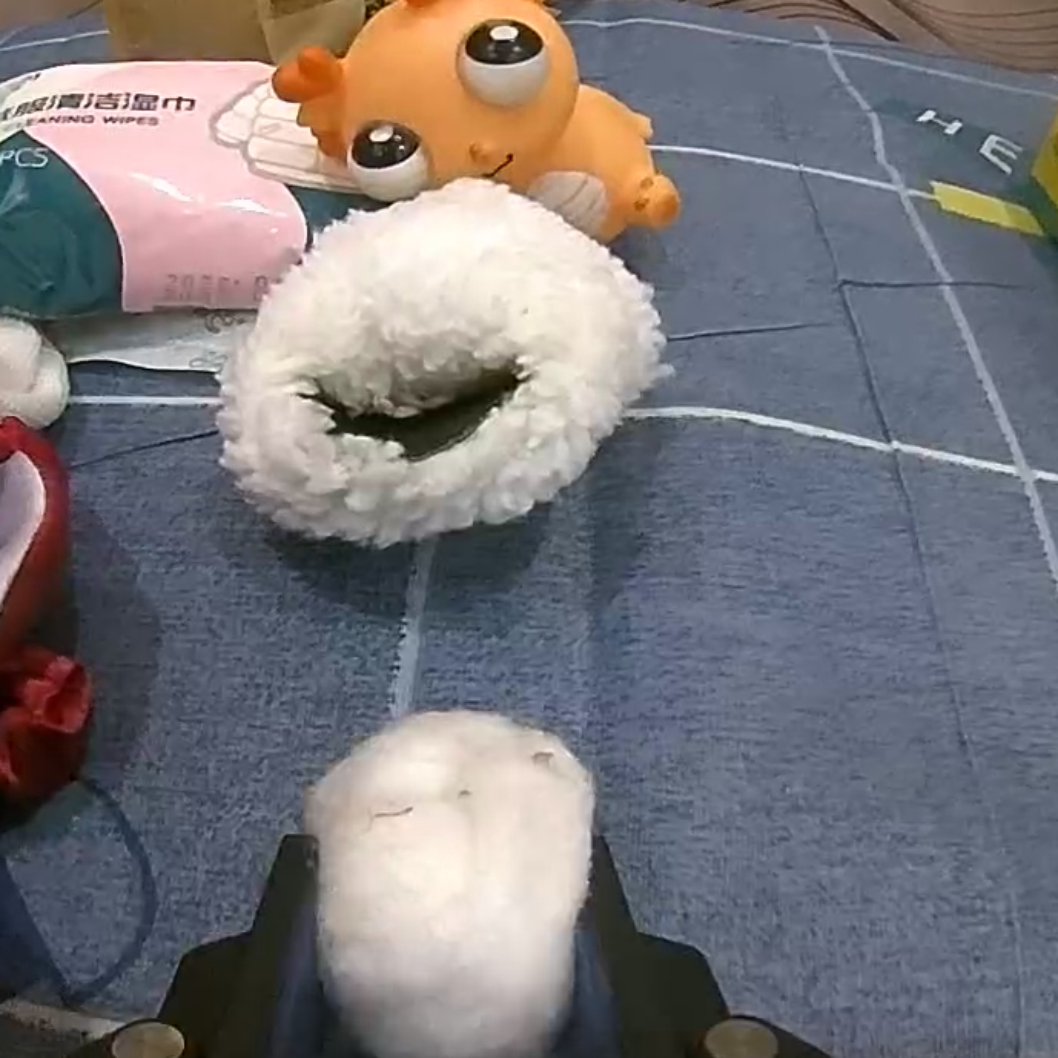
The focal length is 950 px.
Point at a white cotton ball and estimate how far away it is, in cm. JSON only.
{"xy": [452, 831], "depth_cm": 10.2}
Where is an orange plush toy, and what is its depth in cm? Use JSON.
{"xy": [452, 83], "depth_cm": 15.4}
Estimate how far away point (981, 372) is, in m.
0.191
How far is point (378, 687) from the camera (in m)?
0.144
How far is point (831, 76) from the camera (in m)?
0.290
